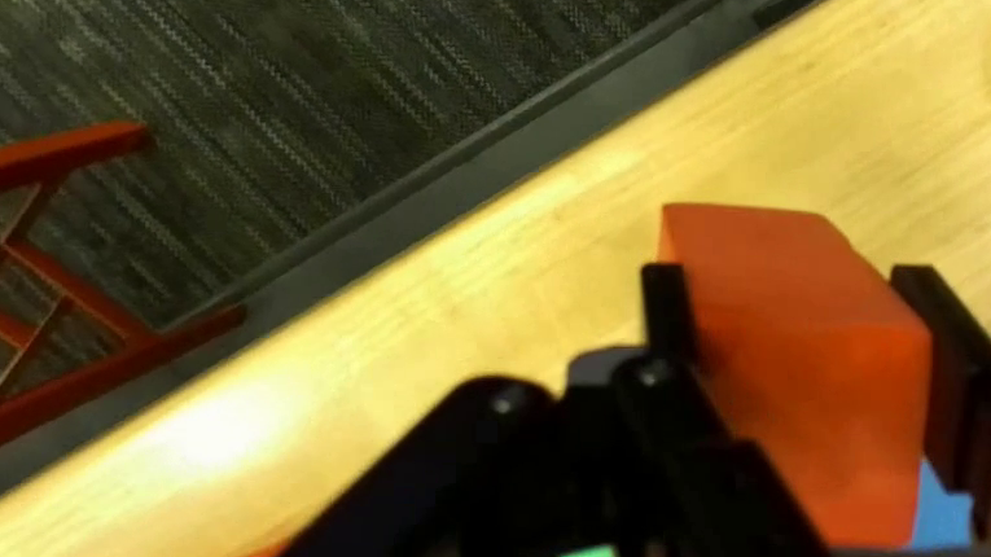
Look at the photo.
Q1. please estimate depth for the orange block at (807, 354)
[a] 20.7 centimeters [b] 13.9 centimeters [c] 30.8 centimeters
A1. [b]

